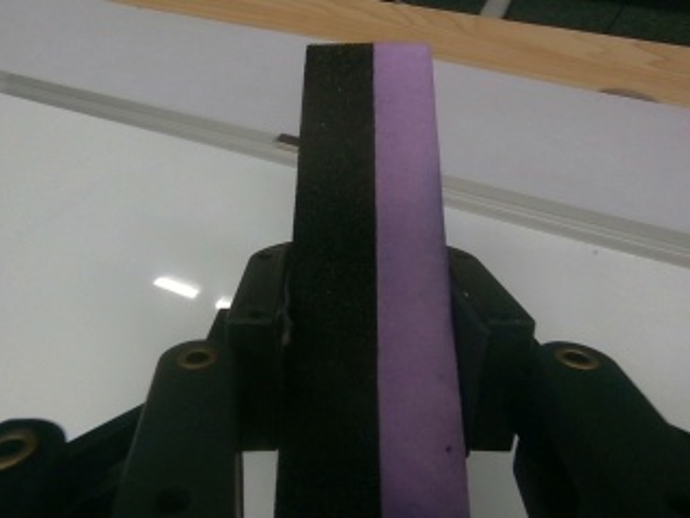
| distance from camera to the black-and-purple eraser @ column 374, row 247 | 9.4 centimetres |
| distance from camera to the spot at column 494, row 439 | 8.1 centimetres |
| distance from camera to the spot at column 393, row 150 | 11.1 centimetres |
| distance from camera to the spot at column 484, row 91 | 28.3 centimetres |
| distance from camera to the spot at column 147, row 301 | 19.3 centimetres |
